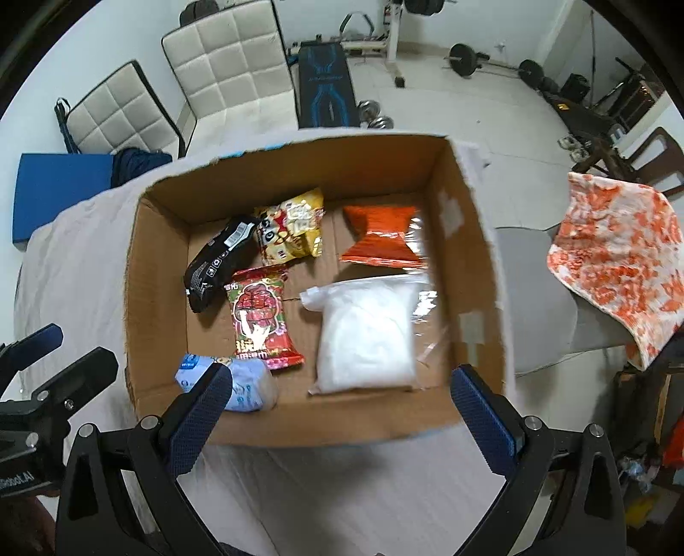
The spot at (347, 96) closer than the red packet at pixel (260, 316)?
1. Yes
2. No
2
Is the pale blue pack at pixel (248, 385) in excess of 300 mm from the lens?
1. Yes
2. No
2
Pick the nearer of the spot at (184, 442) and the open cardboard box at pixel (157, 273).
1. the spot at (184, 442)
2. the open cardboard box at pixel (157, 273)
1
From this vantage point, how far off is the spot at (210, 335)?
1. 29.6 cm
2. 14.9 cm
1
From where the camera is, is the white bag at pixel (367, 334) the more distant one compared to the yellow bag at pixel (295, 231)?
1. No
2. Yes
1
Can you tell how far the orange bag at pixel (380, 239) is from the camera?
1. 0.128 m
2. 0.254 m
2
